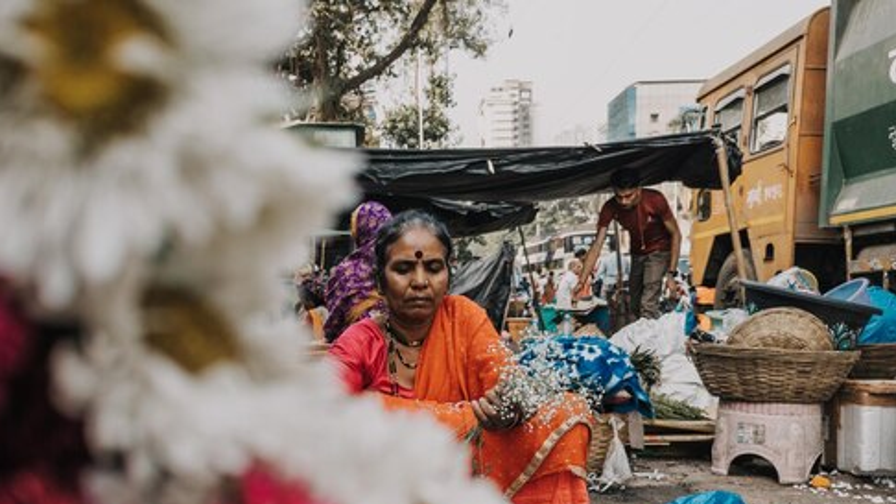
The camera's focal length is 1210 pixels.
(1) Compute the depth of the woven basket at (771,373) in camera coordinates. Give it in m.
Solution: The range from the camera to the woven basket at (771,373) is 3.83 meters.
